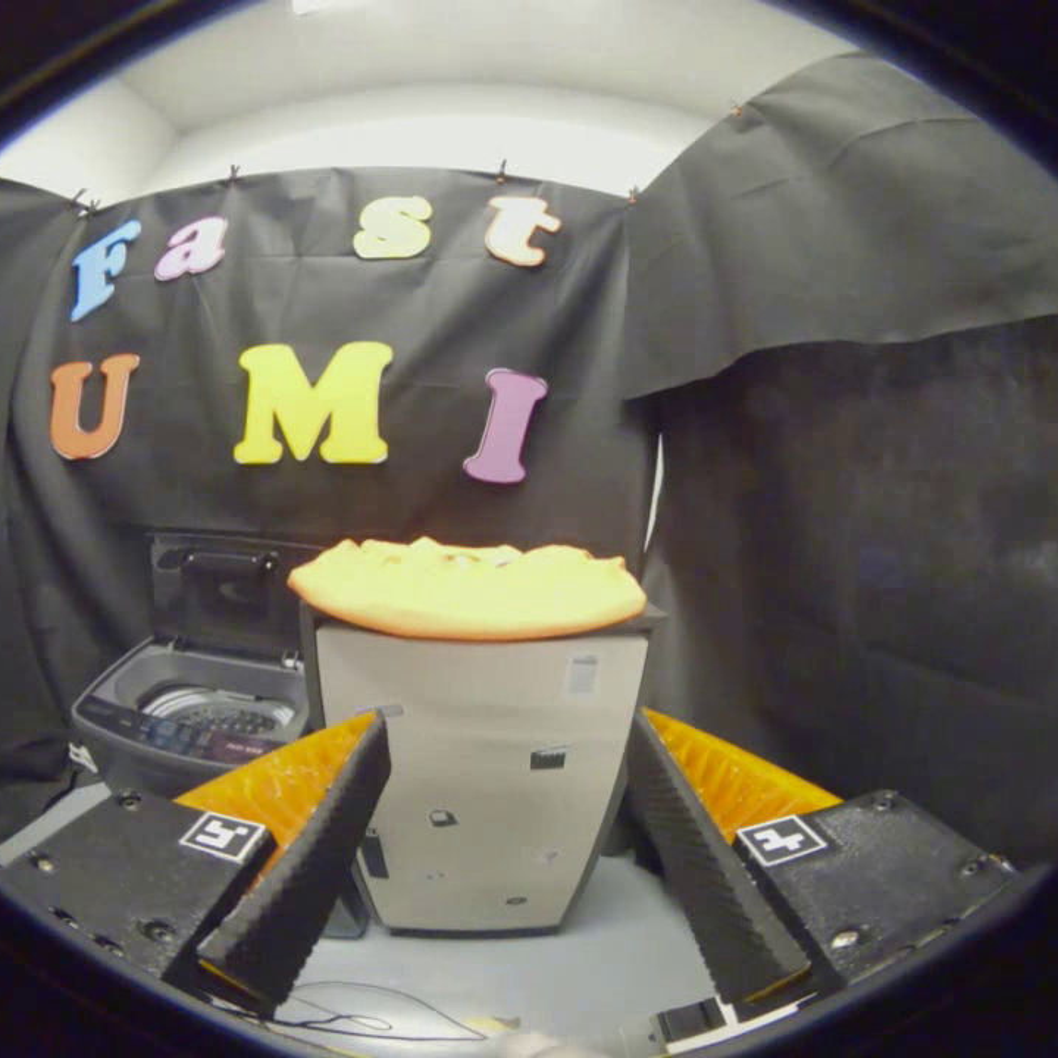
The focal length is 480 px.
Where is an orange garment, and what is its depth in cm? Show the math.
Location: (425, 589)
Edges: (289, 582), (645, 598)
Apparent size = √((645 - 289)² + (598 - 582)²) = 356 px
Actual size ≈ 37.2 cm
Distance from the camera = focal length × actual size / apparent size = 480 × 37.2 / 356 = 50.2 cm
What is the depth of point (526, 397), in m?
1.07
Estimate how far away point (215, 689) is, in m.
0.76
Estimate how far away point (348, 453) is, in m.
0.98
